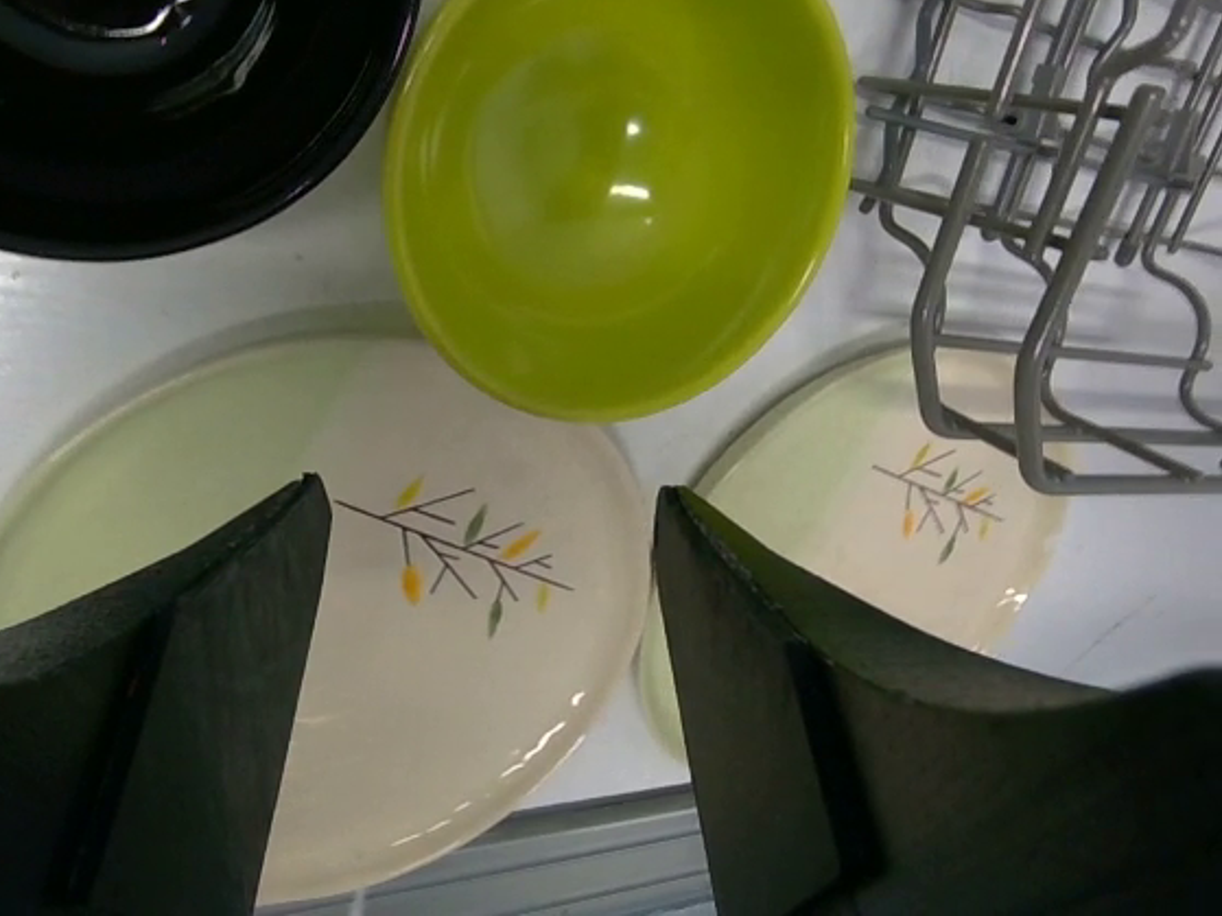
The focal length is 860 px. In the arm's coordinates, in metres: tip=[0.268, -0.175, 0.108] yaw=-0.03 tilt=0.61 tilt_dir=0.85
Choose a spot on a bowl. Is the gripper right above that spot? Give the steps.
Bowl: at (624, 127)
Spot straight below the gripper: (355, 324)
Error right in the image ≈ 0.070 m
Error up in the image ≈ 0.050 m
Image right, in the arm's axes = (cos(yaw), sin(yaw)) = (cos(-0.03), sin(-0.03)) = (1.000, -0.030)
Image up, in the arm's axes = (-sin(yaw), cos(yaw)) = (0.030, 1.000)
Move = error right × image right + error up × image up = 0.070 × (1.000, -0.030) + 0.050 × (0.030, 1.000) = (0.072, 0.048) m
New position = tip + move = (0.268, -0.175) + (0.072, 0.048) = (0.340, -0.127) m
Length of the move = √(0.072² + 0.048²) = 0.087 m
Lined up (within 0.02 m)? 0.087 ≥ 0.02, so no
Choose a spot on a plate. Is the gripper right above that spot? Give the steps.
Plate: at (488, 576)
Spot straight below the gripper: (355, 324)
Error right in the image ≈ 0.038 m
Error up in the image ≈ -0.092 m
Image right, in the arm's axes = (cos(yaw), sin(yaw)) = (cos(-0.03), sin(-0.03)) = (1.000, -0.030)
Image up, in the arm's axes = (-sin(yaw), cos(yaw)) = (0.030, 1.000)
Move = error right × image right + error up × image up = 0.038 × (1.000, -0.030) + (-0.092) × (0.030, 1.000) = (0.035, -0.093) m
New position = tip + move = (0.268, -0.175) + (0.035, -0.093) = (0.303, -0.268) m
Length of the move = √(0.035² + (-0.093)²) = 0.099 m
Lined up (within 0.02 m)? 0.099 ≥ 0.02, so no
